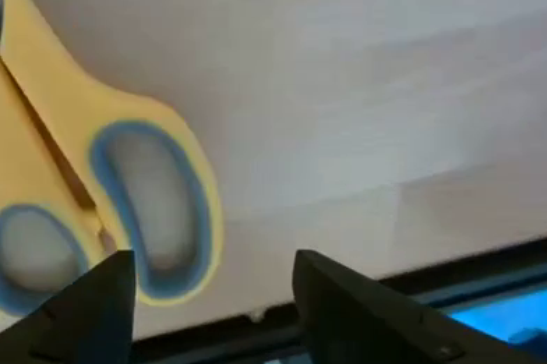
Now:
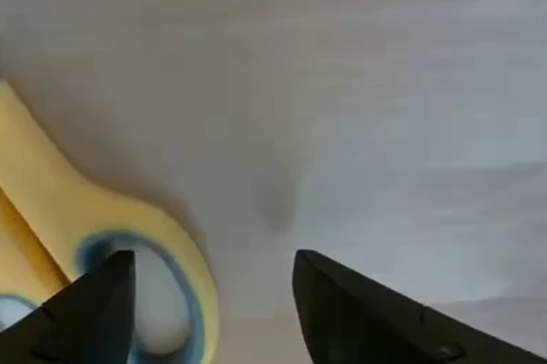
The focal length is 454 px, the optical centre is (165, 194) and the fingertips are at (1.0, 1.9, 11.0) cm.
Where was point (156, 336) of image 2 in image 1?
[163, 245]
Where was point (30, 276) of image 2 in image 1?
[44, 182]
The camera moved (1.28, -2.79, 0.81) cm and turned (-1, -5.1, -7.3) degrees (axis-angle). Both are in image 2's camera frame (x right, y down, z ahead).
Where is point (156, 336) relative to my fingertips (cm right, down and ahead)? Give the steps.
Same point in image 1: (163, 245)
Lens distortion: small
Without the rotation = (163, 245) rotated by (1, 5.1, 7.3) degrees = (197, 239)
Shift in y = 239 - 336 = -97 px
Pixels from centre = 239 - 194 = 45 px
Depth = (focal length * move down - pixels from centre * move ahead) / shift = (454 * (-2.79) - 45 * 0.81) / (-97) = (-1266.66 - 36.45) / (-97) = -1303.11 / (-97) = 13.4 cm
Right of the camera = (x - centre x) * depth / focal length = (156 - 165) * 13.4 / 454 = -0.3 cm
Down from the camera = (y - centre y) * depth / focal length = (336 - 194) * 13.4 / 454 = 4.2 cm
From the fingertips = (right, down, depth) - fingertips = (-0.3, 4.2, 13.4) - (1.0, 1.9, 11.0) = (-1.3, 2.3, 2.4) cm
Between the fingers? no
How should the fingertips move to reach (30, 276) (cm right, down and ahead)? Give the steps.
Same point in image 1: (44, 182)
Lens distortion: small
Without the rotation = (44, 182) rotated by (1, 5.1, 7.3) degrees = (89, 162)
Shift in y = 162 - 276 = -114 px
Pixels from centre = 162 - 194 = -32 px
Depth = (focal length * move down - pixels from centre * move ahead) / shift = (454 * (-2.79) - (-32) * 0.81) / (-114) = (-1266.66 - (-25.92)) / (-114) = -1240.74 / (-114) = 10.9 cm
Right of the camera = (x - centre x) * depth / focal length = (30 - 165) * 10.9 / 454 = -3.2 cm
Down from the camera = (y - centre y) * depth / focal length = (276 - 194) * 10.9 / 454 = 2.0 cm
From the fingertips = (right, down, depth) - fingertips = (-3.2, 2.0, 10.9) - (1.0, 1.9, 11.0) = (-4.2, 0.1, -0.1) cm
Between the fingers? maybe
